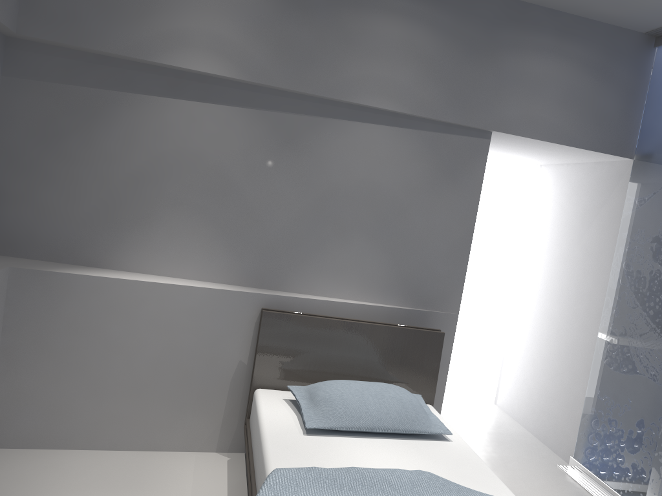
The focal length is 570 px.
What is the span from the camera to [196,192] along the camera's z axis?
310 cm

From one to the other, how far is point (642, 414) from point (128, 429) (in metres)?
2.77

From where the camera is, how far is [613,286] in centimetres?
354

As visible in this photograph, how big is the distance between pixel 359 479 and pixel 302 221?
1.56m

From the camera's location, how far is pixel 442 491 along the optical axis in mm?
2101

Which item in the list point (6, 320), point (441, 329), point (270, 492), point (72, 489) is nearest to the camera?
point (270, 492)

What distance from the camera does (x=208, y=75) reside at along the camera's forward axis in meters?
3.04

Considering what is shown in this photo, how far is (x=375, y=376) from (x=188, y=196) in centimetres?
142

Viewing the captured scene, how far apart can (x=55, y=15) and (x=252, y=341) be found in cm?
190

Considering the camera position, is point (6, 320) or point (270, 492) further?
point (6, 320)

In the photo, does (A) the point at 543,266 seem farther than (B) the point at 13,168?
Yes

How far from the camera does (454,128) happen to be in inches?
131

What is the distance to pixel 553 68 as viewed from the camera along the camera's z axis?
11.0ft

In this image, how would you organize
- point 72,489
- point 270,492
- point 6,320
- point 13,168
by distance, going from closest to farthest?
point 270,492
point 72,489
point 6,320
point 13,168

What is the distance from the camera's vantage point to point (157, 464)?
9.49 feet

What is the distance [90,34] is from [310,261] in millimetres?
1616

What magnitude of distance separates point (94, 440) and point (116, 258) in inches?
37.0

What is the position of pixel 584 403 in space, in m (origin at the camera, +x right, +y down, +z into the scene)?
(1.61, 0.99, 3.64)

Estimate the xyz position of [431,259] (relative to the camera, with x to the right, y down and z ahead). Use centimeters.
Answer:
(59, 7, 338)

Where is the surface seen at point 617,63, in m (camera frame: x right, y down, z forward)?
(1.72, -1.11, 3.45)

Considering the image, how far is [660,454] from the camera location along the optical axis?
301 cm

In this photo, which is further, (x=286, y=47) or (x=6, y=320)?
(x=286, y=47)

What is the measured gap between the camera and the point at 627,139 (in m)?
3.52
